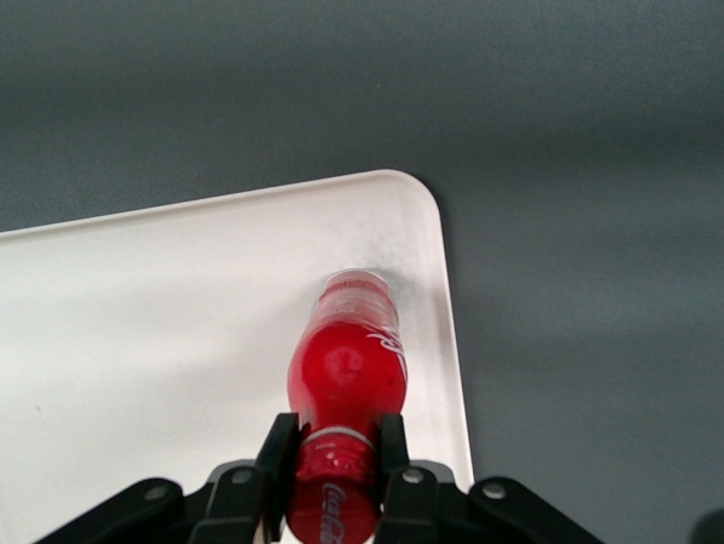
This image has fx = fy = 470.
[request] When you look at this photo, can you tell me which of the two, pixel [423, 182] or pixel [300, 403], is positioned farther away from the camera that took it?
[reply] pixel [423, 182]
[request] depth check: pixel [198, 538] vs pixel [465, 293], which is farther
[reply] pixel [465, 293]
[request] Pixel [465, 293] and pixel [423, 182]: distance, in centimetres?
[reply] 7.8
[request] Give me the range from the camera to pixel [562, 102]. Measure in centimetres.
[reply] 29.4
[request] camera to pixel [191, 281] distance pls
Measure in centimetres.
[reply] 31.9
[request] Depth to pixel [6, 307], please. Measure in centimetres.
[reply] 32.8
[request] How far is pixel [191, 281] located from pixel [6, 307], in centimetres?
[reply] 13.6
